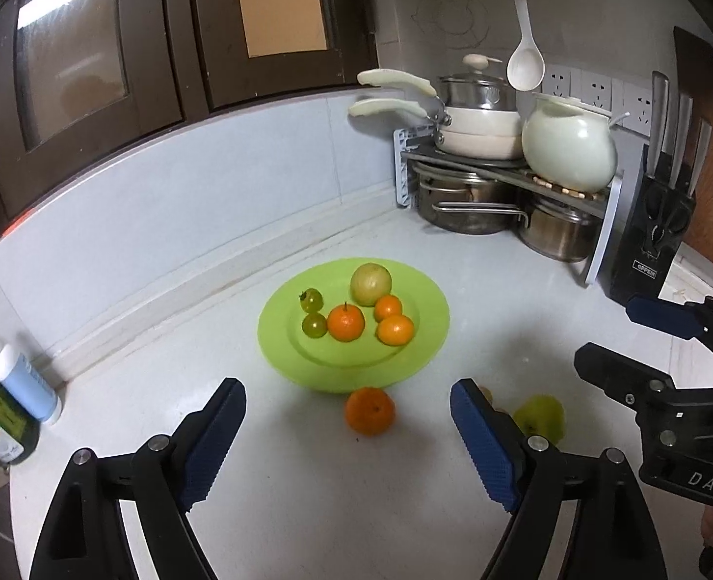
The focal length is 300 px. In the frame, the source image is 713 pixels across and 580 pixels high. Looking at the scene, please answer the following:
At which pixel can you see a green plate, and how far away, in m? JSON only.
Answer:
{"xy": [430, 346], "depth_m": 0.293}

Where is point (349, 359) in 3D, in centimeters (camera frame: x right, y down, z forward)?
(-0.7, 7.2, 30.6)

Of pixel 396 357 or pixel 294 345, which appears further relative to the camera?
pixel 294 345

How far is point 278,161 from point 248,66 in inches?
7.25

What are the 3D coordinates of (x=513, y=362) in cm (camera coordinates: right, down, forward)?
(16.6, 7.5, 28.2)

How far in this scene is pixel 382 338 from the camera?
305 mm

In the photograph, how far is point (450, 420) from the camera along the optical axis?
243mm

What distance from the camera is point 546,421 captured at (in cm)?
18.4

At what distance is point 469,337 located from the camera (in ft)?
1.05

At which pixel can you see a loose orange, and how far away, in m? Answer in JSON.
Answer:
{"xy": [370, 411], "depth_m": 0.226}

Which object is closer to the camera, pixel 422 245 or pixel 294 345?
pixel 294 345

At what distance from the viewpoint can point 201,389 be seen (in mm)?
291

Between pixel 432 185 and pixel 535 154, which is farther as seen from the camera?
pixel 432 185

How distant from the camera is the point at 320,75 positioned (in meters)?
0.45

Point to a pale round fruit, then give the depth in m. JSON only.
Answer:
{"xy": [371, 285], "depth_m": 0.344}

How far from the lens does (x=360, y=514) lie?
18.4 cm

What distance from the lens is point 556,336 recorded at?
300 millimetres

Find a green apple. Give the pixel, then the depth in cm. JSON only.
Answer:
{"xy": [541, 416], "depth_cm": 18.8}

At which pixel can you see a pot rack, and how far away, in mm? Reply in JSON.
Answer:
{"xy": [482, 169], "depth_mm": 407}

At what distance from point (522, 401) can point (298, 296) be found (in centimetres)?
28.9

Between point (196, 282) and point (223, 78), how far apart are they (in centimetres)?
32.8

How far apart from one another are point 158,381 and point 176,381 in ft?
0.10
